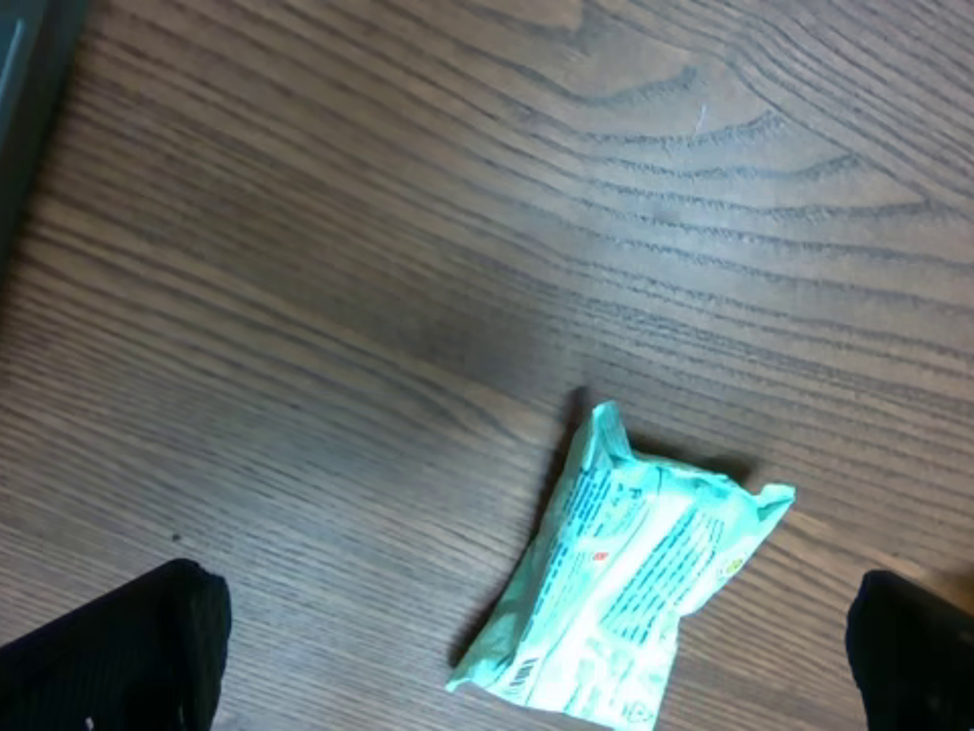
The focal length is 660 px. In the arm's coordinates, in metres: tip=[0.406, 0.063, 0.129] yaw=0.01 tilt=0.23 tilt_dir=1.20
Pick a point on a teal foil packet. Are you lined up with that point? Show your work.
Teal foil packet: at (654, 528)
Going straight down, the gripper lands at: (495, 370)
Error right in the picture ≈ 0.050 m
Error up in the picture ≈ -0.045 m
Picture right, in the arm's axes = (cos(yaw), sin(yaw)) = (cos(0.01), sin(0.01)) = (1.000, 0.010)
Picture up, in the arm's axes = (-sin(yaw), cos(yaw)) = (-0.010, 1.000)
Move = error right × picture right + error up × picture up = 0.050 × (1.000, 0.010) + (-0.045) × (-0.010, 1.000) = (0.050, -0.044) m
Goal = tip + move = (0.406, 0.063) + (0.050, -0.044) = (0.456, 0.019) m
Distance to move = √(0.050² + (-0.044)²) = 0.067 m
Lined up (within 0.02 m)? 0.067 ≥ 0.02, so no
